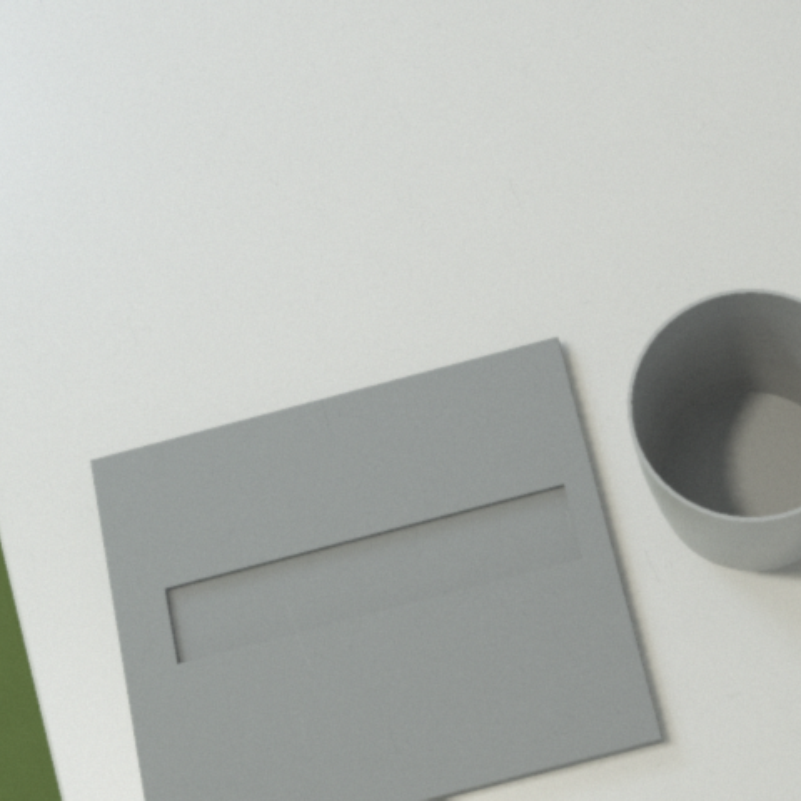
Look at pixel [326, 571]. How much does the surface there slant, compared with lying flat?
0°
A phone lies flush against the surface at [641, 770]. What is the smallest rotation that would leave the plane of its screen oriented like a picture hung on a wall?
90°
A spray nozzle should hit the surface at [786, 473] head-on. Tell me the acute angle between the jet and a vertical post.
0°
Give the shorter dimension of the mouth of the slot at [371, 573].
30mm
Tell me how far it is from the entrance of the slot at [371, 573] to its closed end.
4mm
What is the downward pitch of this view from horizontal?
68°
